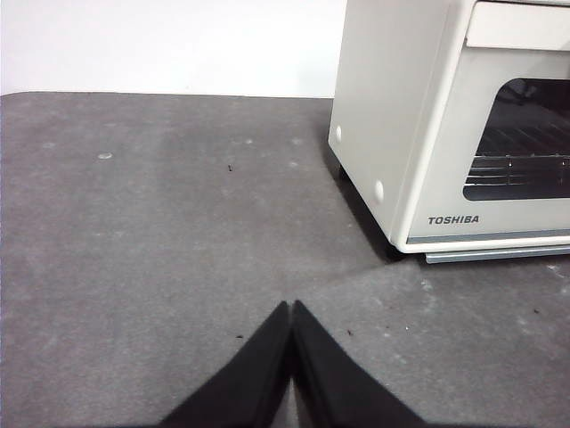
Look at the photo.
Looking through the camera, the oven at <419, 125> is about 10.3 in away.
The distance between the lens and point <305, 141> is 21.4 in.
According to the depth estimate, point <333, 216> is 15.5 in from the camera.
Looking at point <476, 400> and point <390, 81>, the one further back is point <390, 81>.
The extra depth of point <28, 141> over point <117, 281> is 7.3 in.
